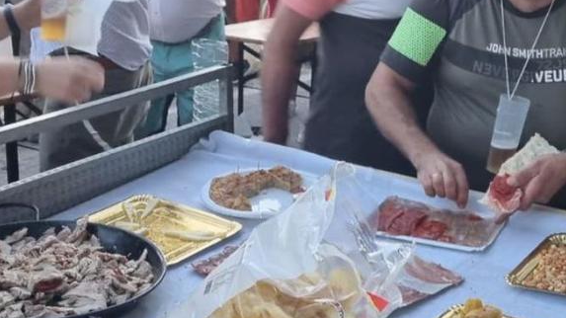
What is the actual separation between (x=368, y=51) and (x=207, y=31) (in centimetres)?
219

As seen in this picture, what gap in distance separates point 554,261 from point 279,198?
2.34 feet

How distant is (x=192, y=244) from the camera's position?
2.03m

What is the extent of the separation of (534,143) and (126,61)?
1832 mm

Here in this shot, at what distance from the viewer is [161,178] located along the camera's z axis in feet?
8.05

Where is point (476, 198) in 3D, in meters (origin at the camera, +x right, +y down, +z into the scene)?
(0.51, 0.10, 2.31)

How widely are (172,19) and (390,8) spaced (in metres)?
2.14

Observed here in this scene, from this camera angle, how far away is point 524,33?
2374 mm

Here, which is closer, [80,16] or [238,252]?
[238,252]

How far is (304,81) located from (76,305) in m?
6.29

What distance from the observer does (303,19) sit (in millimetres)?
2827

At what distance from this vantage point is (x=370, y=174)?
2456 mm

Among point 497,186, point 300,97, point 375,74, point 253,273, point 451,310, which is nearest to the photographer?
point 253,273

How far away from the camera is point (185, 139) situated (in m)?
2.63

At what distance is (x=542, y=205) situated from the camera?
2.31 metres

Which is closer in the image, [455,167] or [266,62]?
[455,167]

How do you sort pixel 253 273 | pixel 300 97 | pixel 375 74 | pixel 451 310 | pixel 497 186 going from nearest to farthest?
pixel 253 273
pixel 451 310
pixel 497 186
pixel 375 74
pixel 300 97

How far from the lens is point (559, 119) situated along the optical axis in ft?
7.89

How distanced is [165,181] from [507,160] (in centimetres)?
92

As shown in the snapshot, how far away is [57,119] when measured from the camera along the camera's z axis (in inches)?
83.9

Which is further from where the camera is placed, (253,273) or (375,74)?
(375,74)

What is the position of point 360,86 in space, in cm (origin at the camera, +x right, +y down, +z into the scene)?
(25, -23, 280)

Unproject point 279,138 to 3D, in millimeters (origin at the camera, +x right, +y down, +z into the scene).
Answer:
(-15, -74, 3178)
